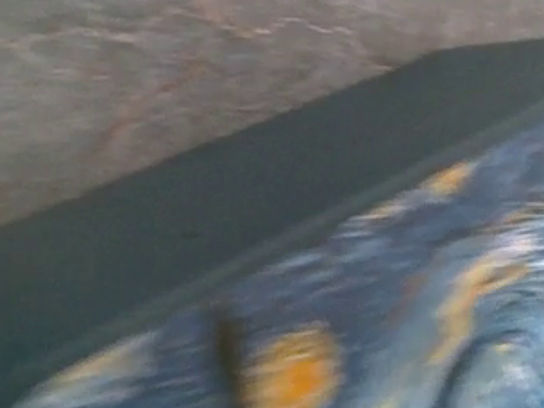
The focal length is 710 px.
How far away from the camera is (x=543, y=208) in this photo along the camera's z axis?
111 millimetres

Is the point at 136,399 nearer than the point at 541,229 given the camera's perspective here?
Yes

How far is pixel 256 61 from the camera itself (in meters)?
0.17

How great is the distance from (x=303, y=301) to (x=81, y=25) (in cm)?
8.5

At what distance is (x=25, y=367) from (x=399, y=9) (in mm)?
153

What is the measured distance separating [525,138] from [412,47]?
0.313 feet

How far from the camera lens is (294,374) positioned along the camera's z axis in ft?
0.27

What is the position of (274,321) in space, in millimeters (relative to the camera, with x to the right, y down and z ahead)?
(0, 14, 81)

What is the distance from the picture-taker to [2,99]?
0.14 m

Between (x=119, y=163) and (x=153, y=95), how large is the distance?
1.6 cm

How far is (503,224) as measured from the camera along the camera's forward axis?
0.346ft

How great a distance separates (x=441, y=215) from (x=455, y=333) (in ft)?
0.06

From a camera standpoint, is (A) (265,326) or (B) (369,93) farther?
(B) (369,93)

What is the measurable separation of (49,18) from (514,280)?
0.10 meters

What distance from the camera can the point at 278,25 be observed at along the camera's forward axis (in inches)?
6.69

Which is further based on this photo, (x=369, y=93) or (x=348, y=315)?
(x=369, y=93)

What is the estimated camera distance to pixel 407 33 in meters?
0.19

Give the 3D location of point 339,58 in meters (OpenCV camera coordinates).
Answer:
(0.017, -0.036, 0.181)

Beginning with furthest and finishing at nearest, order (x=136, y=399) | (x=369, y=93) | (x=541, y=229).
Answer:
(x=369, y=93)
(x=541, y=229)
(x=136, y=399)

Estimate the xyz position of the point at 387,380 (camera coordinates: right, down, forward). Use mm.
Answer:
(16, 24, 94)

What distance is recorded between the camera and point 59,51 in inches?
5.53

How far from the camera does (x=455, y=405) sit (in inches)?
4.07

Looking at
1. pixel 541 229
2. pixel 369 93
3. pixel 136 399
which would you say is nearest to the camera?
pixel 136 399
